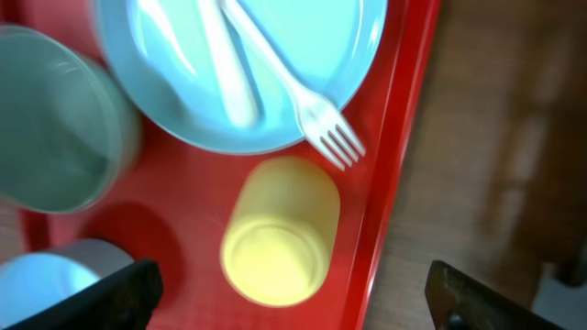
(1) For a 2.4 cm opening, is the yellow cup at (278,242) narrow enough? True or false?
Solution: false
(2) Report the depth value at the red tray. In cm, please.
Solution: 25.1
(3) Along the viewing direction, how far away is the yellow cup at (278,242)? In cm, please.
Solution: 14.6
